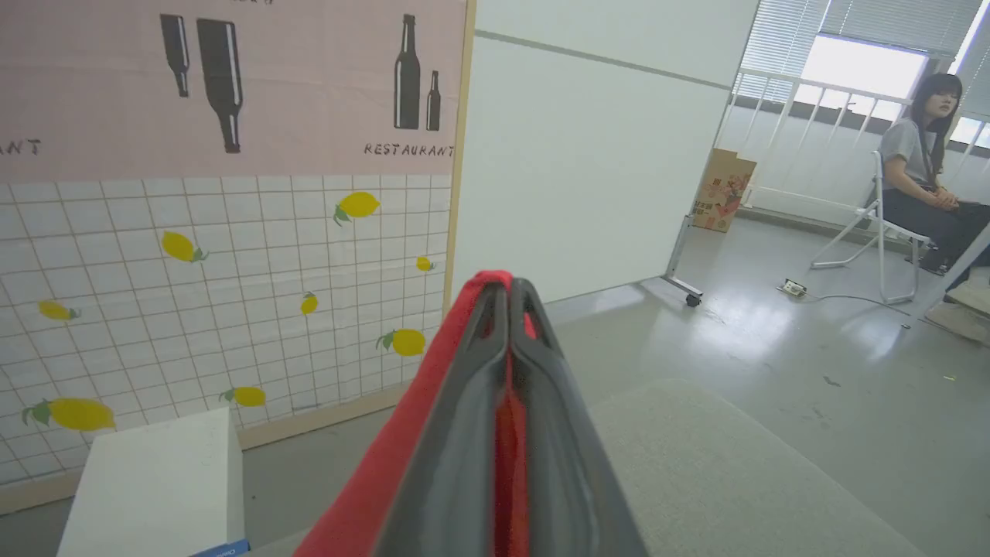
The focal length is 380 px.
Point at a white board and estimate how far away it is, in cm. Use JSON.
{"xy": [589, 138], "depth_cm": 117.0}
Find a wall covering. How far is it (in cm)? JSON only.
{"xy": [228, 126], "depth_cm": 57.2}
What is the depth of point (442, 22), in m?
0.650
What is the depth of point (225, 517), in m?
0.555
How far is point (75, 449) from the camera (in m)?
0.659
